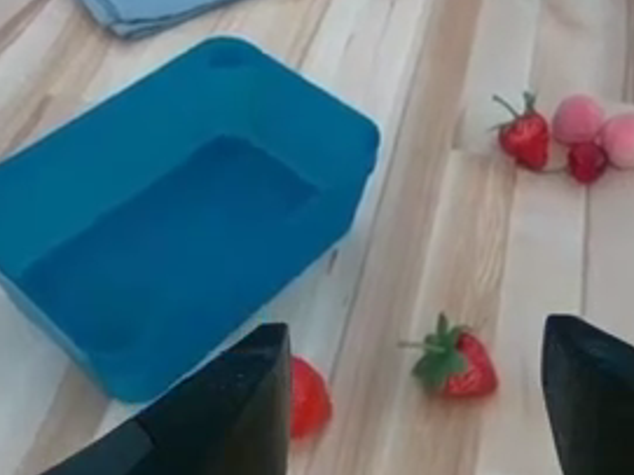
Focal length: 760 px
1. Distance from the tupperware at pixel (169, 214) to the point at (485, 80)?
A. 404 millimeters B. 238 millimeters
B
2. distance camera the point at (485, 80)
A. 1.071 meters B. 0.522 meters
B
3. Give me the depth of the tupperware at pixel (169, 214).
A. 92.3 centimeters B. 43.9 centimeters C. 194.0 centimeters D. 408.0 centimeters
B
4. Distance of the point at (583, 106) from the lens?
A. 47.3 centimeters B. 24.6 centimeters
A
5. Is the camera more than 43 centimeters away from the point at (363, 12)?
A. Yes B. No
A
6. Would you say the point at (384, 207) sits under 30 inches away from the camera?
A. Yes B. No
A
